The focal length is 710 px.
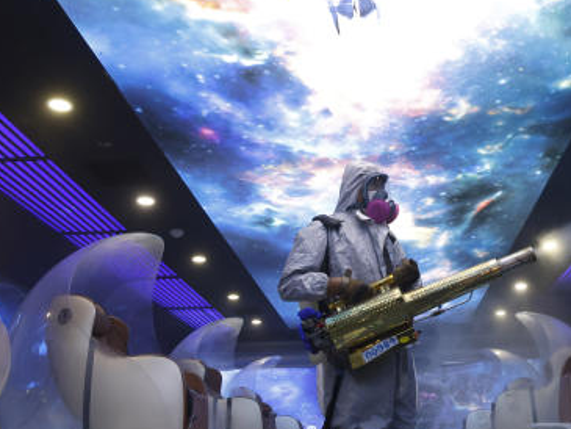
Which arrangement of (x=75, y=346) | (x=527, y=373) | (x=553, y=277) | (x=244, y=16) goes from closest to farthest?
1. (x=75, y=346)
2. (x=553, y=277)
3. (x=244, y=16)
4. (x=527, y=373)

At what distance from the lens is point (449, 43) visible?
24.8ft

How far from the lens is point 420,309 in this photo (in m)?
3.46

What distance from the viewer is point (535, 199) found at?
1153cm

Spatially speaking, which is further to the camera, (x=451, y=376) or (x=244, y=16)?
(x=451, y=376)

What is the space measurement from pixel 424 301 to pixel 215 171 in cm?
740

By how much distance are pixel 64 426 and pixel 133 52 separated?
4.15 m

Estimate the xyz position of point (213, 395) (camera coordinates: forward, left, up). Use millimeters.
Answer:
(8038, 748, -1929)

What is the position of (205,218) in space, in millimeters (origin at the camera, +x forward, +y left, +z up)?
(12184, 1307, -26)

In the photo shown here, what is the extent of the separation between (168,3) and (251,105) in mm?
2233

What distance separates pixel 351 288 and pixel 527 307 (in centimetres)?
389

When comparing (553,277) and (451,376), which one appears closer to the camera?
(553,277)

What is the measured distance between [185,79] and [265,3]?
1630mm

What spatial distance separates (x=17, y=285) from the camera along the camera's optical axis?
15.1 metres

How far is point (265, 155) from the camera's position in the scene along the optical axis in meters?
10.2

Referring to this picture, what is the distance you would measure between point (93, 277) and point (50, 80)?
3.39 meters

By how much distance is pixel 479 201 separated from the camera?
12.0 metres

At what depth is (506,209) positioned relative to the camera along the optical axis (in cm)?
1216

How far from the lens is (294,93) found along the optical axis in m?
8.60

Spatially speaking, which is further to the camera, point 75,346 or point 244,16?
point 244,16

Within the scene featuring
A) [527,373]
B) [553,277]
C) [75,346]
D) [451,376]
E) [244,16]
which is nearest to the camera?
[75,346]

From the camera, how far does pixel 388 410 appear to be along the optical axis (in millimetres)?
3428

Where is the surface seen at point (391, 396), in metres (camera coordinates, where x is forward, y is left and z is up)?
(3.45, -0.52, -0.85)
